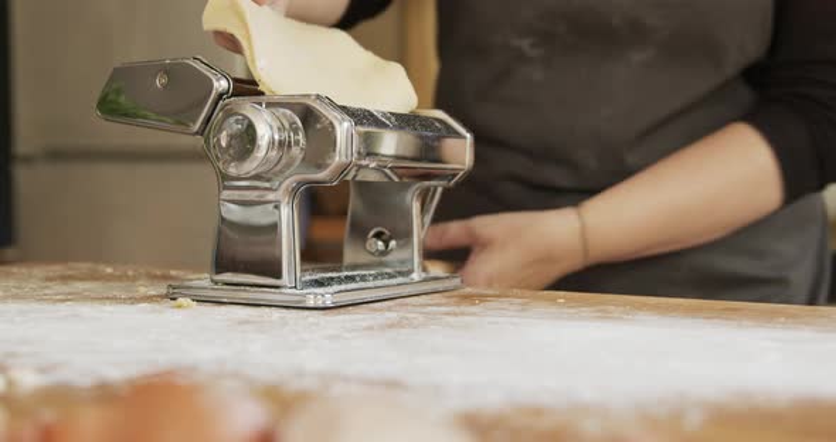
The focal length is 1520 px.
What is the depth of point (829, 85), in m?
1.179
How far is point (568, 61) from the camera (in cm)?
119.7
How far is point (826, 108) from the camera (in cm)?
118.3
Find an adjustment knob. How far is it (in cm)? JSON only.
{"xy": [254, 139], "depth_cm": 90.2}
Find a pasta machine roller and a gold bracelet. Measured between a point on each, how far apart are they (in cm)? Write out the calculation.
Pasta machine roller: at (289, 166), depth ≈ 91.4 cm
Gold bracelet: at (583, 234), depth ≈ 113.2 cm
Gap in the image plane ≈ 20.5 cm
Depth gap = 113.2 − 91.4 = 21.8 cm
Straight-line distance = √(gap in the image plane² + depth gap²) = √(20.5² + 21.8²) = 29.9 cm
